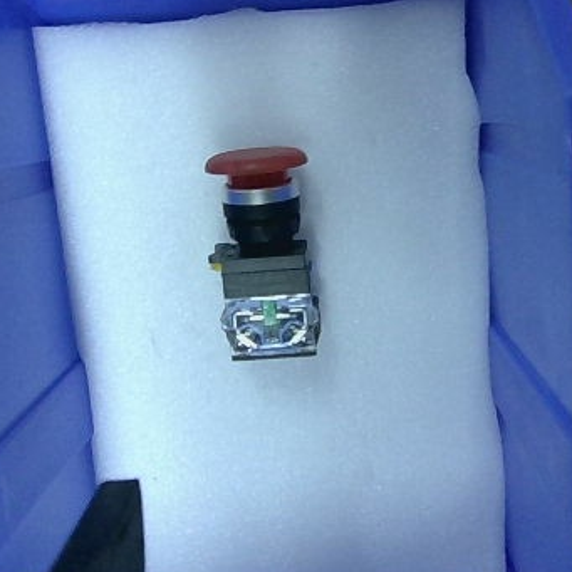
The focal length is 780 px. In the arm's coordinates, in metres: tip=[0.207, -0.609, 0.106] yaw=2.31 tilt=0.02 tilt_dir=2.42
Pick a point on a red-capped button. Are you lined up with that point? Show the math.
Red-capped button: pixel (265, 249)
Where the gripper would land: (354, 324)
Error right in the picture ≈ -0.032 m
Error up in the picture ≈ 0.033 m
Picture right, in the arm's axes = (cos(yaw), sin(yaw)) = (cos(2.31), sin(2.31)) = (-0.674, 0.739)
Picture up, in the arm's axes = (-sin(yaw), cos(yaw)) = (-0.739, -0.674)
Move = error right × picture right + error up × picture up = -0.032 × (-0.674, 0.739) + 0.033 × (-0.739, -0.674) = (-0.003, -0.046) m
Target = tip + move = (0.207, -0.609) + (-0.003, -0.046) = (0.204, -0.655) m
Length of the move = √((-0.003)² + (-0.046)²) = 0.046 m
Lined up (within 0.02 m)? 0.046 ≥ 0.02, so no
